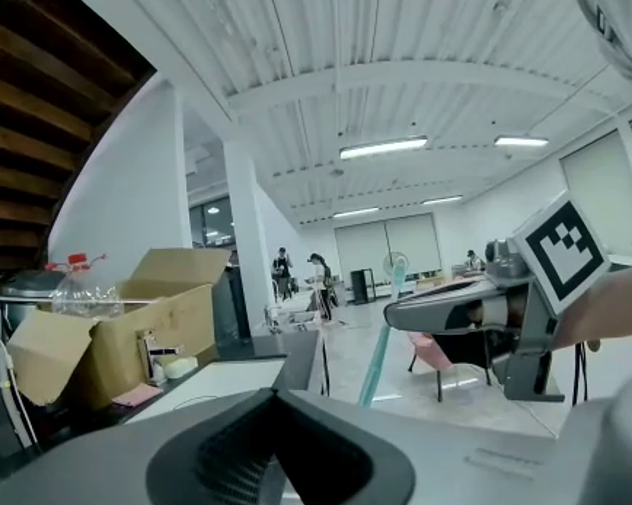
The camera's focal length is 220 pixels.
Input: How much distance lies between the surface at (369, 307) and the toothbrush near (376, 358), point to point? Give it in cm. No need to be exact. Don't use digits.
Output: four hundred seventy-three centimetres
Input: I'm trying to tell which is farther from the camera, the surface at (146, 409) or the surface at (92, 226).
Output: the surface at (92, 226)
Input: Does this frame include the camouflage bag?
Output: nope
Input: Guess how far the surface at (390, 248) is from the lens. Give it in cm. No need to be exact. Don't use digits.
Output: four hundred seventy-six centimetres
